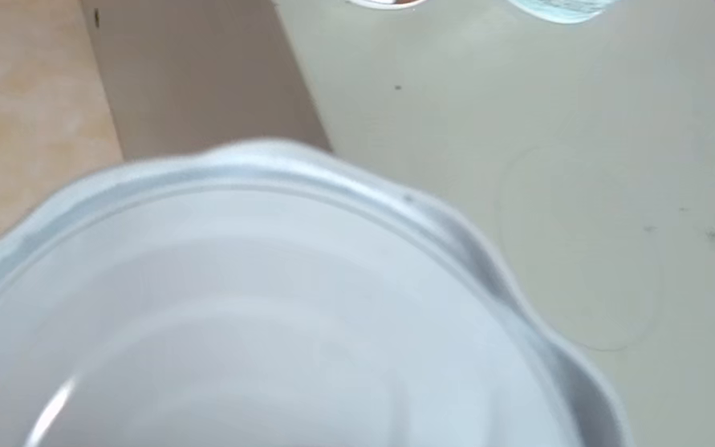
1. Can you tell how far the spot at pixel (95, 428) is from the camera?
Roughly 2.4 inches.
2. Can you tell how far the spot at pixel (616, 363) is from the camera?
Roughly 7.5 inches.
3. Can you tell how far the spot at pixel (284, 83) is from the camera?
Roughly 6.9 inches.
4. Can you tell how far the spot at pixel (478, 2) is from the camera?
Roughly 8.1 inches.
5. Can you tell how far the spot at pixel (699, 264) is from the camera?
Roughly 8.6 inches.
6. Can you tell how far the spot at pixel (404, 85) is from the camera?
Roughly 7.1 inches.
